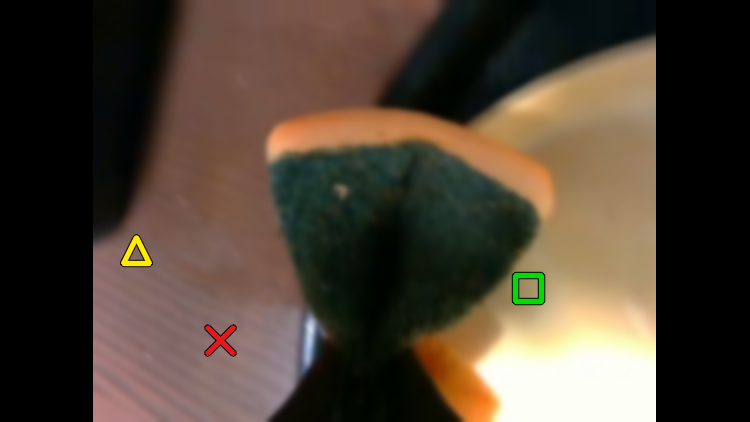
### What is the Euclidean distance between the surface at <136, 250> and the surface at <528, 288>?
It comes to 148 millimeters.

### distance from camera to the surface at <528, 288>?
Somewhere near 113 millimeters.

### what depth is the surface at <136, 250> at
I'd estimate 152 millimeters.

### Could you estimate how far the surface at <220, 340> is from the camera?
145 millimeters or so.

